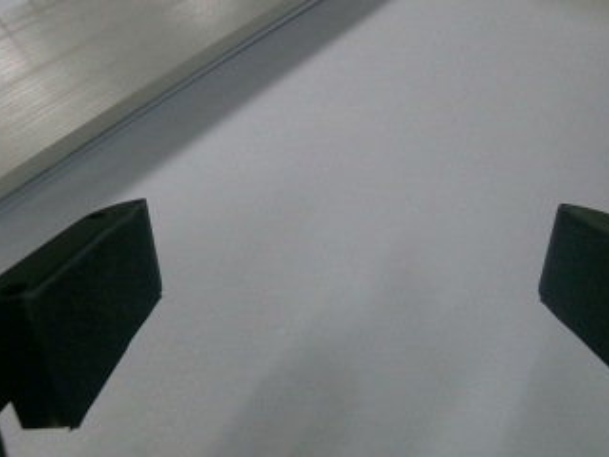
The distance from the camera to the spot at pixel (58, 410) is 6.6 centimeters.
The additional distance from the camera to the spot at pixel (370, 195), beyond the spot at pixel (128, 256), is 10.8 centimeters.
As for the spot at pixel (246, 79) and the spot at pixel (602, 332), the farther away is the spot at pixel (246, 79).
The spot at pixel (54, 303) appears at a camera distance of 6.5 centimeters.
distance from the spot at pixel (128, 256) to the spot at pixel (594, 334) is roughly 9.4 centimeters
